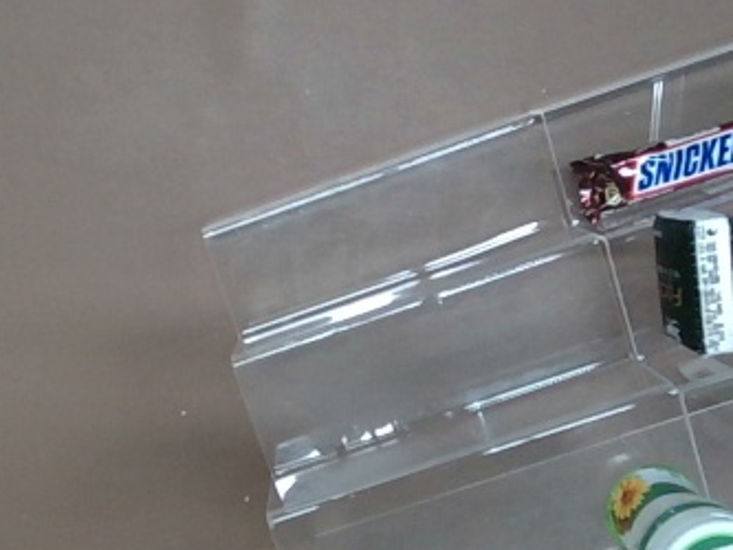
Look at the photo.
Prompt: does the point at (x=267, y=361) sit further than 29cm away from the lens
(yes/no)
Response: yes

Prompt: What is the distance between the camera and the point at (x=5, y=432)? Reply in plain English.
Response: The range from the camera to the point at (x=5, y=432) is 59.8cm.

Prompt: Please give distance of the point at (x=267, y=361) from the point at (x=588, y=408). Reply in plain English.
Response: The actual distance between the point at (x=267, y=361) and the point at (x=588, y=408) is close to 21.1cm.

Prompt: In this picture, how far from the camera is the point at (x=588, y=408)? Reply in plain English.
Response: The point at (x=588, y=408) appears at a camera distance of 55.9cm.

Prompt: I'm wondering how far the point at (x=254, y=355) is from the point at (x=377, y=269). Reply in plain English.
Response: As the crow flies, the point at (x=377, y=269) to the point at (x=254, y=355) is 10.0cm.

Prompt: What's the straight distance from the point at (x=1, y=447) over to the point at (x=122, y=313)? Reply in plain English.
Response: The point at (x=1, y=447) and the point at (x=122, y=313) sit about 13.2cm from each other.

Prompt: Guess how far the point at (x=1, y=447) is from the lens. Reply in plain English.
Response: The scene depth at the point at (x=1, y=447) is 59.9cm.

